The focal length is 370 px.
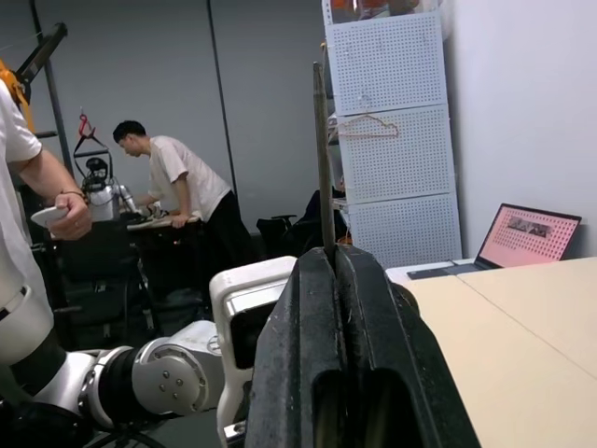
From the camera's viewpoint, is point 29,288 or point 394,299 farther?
point 29,288

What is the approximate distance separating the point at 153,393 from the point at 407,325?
10.29 inches

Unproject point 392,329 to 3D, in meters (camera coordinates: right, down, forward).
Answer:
(0.017, 0.018, 0.064)

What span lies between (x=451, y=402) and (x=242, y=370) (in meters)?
0.13

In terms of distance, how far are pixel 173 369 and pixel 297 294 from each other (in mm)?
233

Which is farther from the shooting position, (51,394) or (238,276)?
(51,394)

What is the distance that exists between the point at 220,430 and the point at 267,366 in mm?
147

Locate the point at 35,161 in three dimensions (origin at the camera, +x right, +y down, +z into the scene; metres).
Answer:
(-0.591, -0.144, 0.832)

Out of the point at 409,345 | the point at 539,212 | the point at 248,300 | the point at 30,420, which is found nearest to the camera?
the point at 409,345

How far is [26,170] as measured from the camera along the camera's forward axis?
0.83 m

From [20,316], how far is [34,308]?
12 mm

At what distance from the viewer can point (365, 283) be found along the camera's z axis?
0.244ft

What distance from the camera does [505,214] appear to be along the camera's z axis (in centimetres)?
117.8

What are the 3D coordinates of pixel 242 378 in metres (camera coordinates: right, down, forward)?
(-0.024, 0.073, 0.175)

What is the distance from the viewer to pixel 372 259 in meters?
0.08

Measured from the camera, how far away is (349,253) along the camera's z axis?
0.09 m

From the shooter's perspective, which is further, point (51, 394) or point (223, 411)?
point (51, 394)

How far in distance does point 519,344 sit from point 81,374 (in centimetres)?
48.9

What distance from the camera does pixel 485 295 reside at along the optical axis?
24.43 inches

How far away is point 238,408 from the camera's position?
0.18 meters

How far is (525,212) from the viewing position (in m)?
1.08

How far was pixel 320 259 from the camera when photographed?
8.6cm

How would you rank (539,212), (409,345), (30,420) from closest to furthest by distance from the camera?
1. (409,345)
2. (30,420)
3. (539,212)
